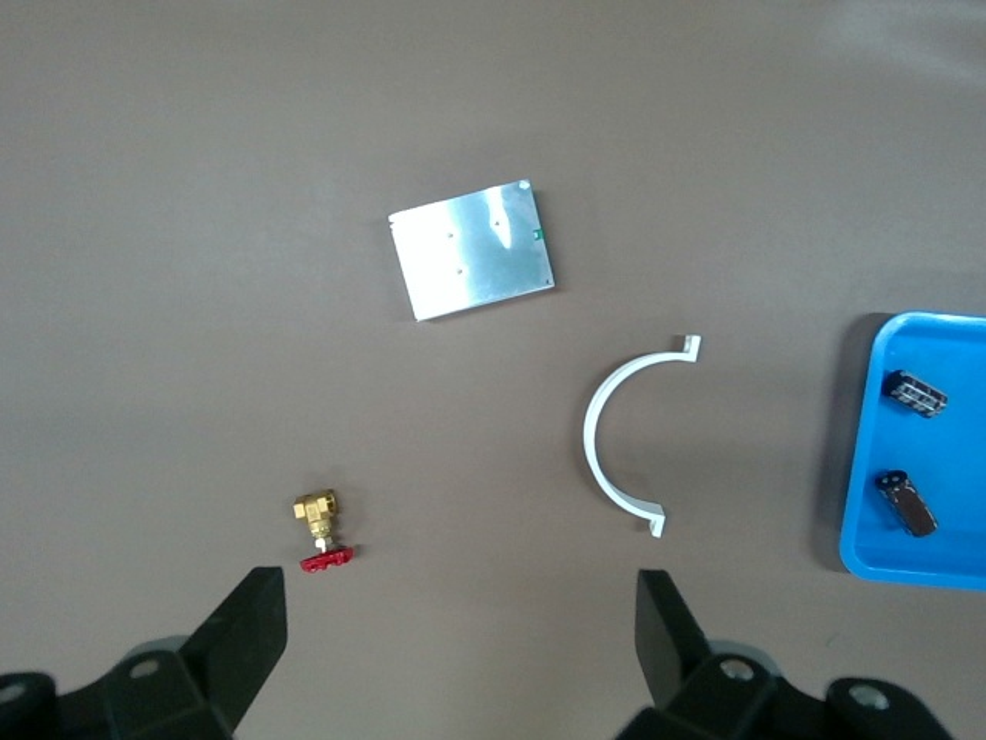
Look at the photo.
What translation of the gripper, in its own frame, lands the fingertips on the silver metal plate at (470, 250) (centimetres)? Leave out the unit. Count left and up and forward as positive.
1.5, 14.3, 39.1

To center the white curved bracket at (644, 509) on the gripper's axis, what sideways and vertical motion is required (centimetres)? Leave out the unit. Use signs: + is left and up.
-15.3, -10.4

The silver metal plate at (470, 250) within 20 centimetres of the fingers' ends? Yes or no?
No.

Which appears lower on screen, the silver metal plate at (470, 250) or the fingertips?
The fingertips.

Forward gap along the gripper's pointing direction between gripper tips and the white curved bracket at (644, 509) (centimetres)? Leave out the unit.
41.0

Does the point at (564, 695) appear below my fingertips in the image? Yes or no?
Yes.

